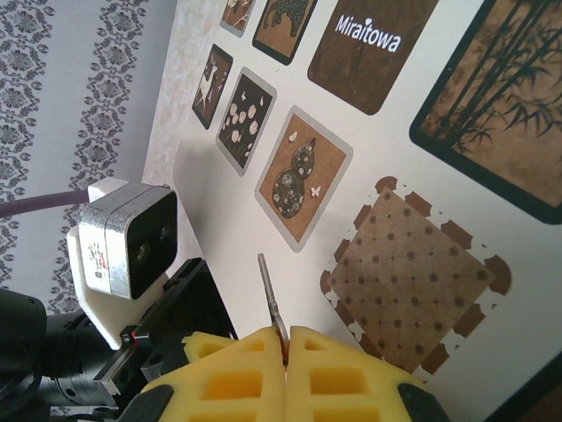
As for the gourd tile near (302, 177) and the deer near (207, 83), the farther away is the deer.
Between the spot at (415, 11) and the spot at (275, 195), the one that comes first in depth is the spot at (415, 11).
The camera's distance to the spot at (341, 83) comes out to 0.104 m.
